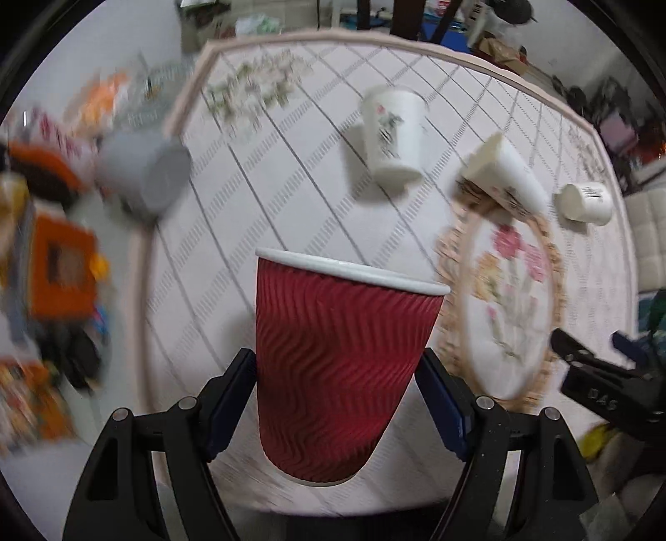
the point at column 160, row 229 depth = 0.231 m
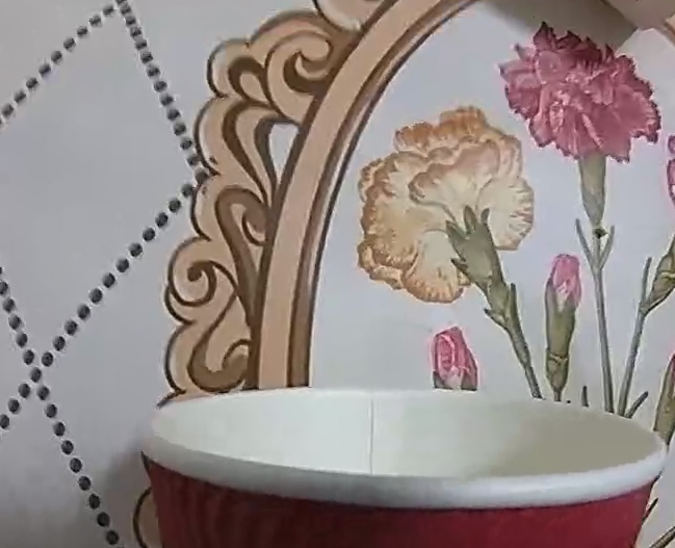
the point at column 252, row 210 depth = 0.153 m
